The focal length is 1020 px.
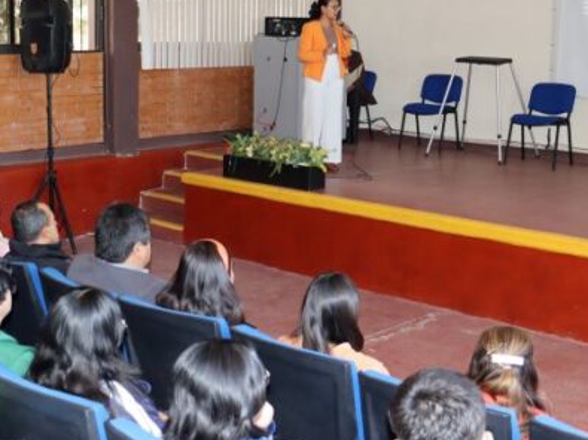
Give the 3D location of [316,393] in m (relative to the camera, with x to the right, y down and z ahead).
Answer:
(0.07, 0.55, 3.24)

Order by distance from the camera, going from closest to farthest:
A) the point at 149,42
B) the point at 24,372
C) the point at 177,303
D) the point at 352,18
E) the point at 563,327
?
1. the point at 24,372
2. the point at 177,303
3. the point at 563,327
4. the point at 149,42
5. the point at 352,18

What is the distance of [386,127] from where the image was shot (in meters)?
11.6

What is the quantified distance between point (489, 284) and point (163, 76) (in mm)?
4442

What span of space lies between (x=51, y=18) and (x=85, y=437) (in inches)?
244

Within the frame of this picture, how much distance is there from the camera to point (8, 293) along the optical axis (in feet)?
11.0

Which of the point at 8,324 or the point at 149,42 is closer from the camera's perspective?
the point at 8,324

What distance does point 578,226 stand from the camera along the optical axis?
6824 mm

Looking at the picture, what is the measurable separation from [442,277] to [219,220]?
222cm

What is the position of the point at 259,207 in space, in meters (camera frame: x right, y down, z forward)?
(-0.27, -0.10, 8.02)

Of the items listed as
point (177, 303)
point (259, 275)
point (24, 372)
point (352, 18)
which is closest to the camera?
point (24, 372)

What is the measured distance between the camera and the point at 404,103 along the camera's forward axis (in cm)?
1145

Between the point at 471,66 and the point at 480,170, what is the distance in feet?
5.95

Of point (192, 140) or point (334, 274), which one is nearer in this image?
point (334, 274)

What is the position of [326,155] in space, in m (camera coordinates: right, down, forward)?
(0.26, -0.52, 8.09)

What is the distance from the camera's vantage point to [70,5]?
9044 millimetres

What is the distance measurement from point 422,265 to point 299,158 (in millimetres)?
1435

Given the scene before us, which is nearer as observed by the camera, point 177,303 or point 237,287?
point 177,303

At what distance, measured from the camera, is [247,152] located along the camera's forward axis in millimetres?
8265

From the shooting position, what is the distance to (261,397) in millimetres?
2445

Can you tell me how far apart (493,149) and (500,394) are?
7.84m

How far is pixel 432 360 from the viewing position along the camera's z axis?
19.3 feet

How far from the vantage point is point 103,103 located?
941cm
